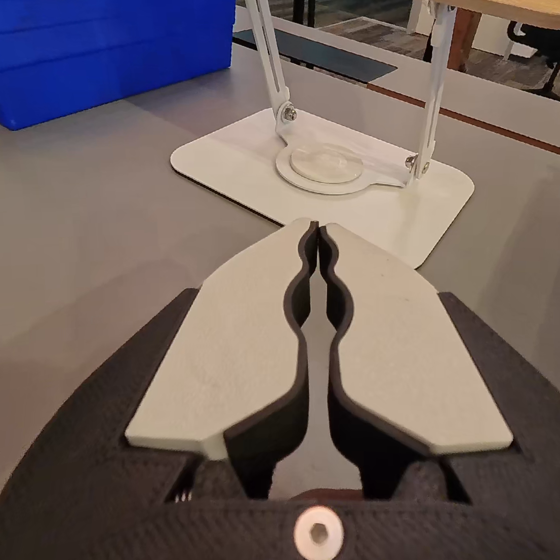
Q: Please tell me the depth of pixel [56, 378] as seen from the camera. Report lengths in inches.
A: 8.1
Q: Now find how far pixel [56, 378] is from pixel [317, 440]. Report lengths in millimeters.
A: 123
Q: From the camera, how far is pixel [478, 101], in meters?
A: 0.479
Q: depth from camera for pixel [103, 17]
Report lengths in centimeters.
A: 35.6
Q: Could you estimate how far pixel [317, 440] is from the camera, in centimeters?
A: 18.5
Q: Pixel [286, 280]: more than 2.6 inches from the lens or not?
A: Yes.
